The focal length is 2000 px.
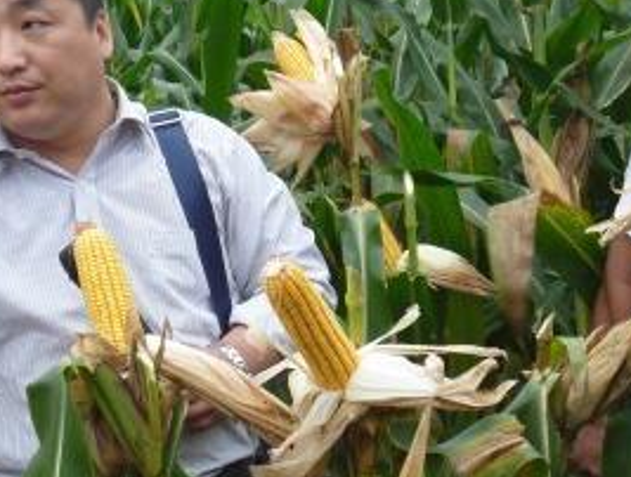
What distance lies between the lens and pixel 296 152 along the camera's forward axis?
3453mm

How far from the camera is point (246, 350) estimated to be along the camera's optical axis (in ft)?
8.79

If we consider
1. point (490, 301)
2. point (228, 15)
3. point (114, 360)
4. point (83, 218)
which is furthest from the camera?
point (228, 15)

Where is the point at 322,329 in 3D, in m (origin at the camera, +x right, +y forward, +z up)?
(0.01, 2.37, -0.11)

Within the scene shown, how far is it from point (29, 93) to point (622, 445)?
0.96 metres

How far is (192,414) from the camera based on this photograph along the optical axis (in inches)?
106

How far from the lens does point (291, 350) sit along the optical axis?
2654mm

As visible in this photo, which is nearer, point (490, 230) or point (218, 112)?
point (490, 230)

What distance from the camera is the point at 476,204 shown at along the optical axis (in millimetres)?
3485

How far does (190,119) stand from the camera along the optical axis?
2.94 meters

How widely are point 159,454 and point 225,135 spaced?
0.70 m

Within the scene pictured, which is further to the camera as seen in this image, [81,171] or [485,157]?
[485,157]

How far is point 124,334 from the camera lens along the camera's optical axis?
2390mm

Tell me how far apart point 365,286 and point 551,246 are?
1.85 ft

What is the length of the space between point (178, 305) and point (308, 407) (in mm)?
403

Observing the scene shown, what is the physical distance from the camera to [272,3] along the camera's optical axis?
4.30m

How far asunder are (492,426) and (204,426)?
40 cm

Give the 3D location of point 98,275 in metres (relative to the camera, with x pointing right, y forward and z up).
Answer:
(-0.26, 2.43, -0.04)

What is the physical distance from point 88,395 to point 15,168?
60 cm

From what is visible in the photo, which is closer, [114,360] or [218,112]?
[114,360]

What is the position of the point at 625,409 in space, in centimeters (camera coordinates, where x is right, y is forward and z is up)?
(43, 281, -24)

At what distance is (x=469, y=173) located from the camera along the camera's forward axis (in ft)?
11.8

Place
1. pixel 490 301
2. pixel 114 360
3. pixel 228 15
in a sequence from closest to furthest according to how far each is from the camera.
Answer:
pixel 114 360, pixel 490 301, pixel 228 15
